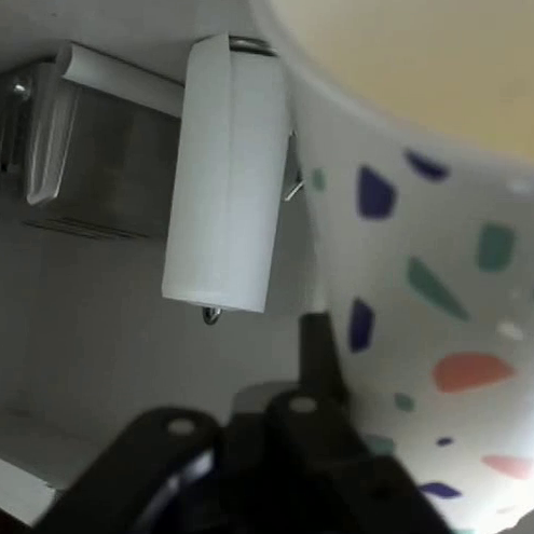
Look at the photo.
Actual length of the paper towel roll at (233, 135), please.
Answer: 0.275 m.
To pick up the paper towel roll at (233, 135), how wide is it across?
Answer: 0.114 m.
